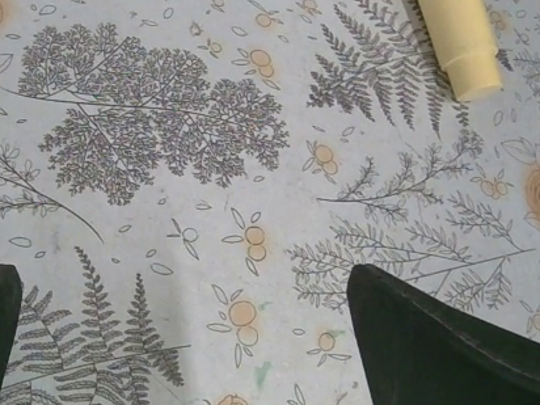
Please report the distance between the lens and the surface at <382, 97>. (in mm) Roughly is fine. Write numbers in words. three hundred twenty-three millimetres
What's the range from the camera to the surface at <357, 150> in mm? Roughly is fine. Write numbers in words. three hundred five millimetres
Which is further into the scene, the surface at <96, 296> or the surface at <401, 384>? the surface at <96, 296>
How much is the distance from the surface at <443, 235> to the surface at <36, 154> in mm? Roughly is fine. Write numbers in words. two hundred eleven millimetres
Judge whether the surface at <36, 154> lies more than 180 millimetres away from the camera. Return a boolean. true
Estimate the distance between the camera and the surface at <443, 235>. (in mm) Roughly is fine. Write numbers in words. three hundred twelve millimetres
Is the separation between the surface at <20, 114> and the camera under 530 millimetres? Return a boolean. true
